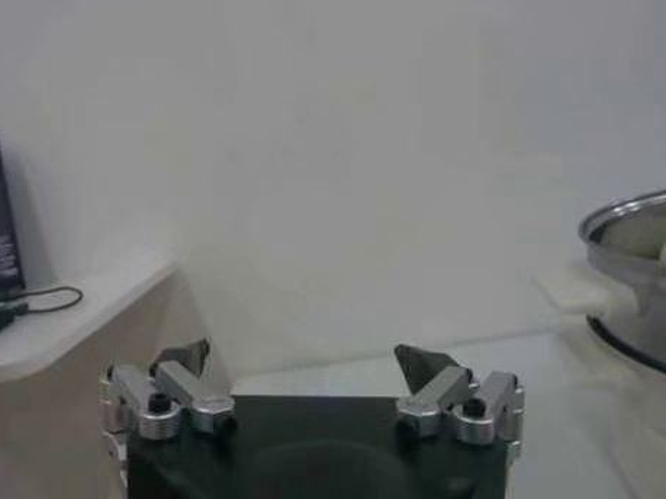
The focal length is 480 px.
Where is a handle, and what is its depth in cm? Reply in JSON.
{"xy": [584, 292], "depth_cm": 32.8}
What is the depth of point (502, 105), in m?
0.636
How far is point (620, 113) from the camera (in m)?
0.610
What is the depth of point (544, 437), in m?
0.475
